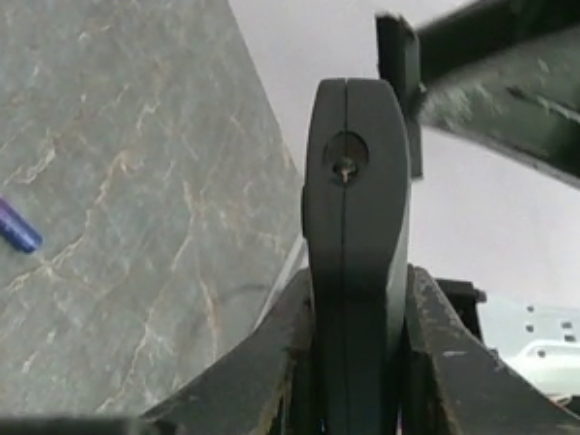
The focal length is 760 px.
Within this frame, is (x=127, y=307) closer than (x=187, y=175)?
Yes

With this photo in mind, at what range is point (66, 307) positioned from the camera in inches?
14.41

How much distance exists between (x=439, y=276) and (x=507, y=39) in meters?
0.57

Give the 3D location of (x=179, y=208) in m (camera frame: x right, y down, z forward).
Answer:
(-0.070, -0.006, 0.499)

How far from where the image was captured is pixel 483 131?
10.65 inches

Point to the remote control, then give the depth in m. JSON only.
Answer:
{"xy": [359, 208], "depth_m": 0.098}

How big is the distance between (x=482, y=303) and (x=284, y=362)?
1.383 ft

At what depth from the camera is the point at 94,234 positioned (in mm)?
402

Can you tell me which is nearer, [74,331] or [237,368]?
[237,368]

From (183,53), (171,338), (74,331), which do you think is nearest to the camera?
(74,331)

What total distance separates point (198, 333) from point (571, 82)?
289 millimetres

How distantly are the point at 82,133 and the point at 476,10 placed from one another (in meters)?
0.23

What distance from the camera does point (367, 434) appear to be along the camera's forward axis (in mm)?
113

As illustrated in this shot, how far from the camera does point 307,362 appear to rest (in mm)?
103

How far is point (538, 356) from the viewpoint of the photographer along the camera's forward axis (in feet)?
1.59

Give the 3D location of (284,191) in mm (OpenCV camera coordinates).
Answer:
(-4, -24, 704)

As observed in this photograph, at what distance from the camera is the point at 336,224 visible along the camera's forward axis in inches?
3.85

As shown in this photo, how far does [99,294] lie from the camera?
1.291 ft
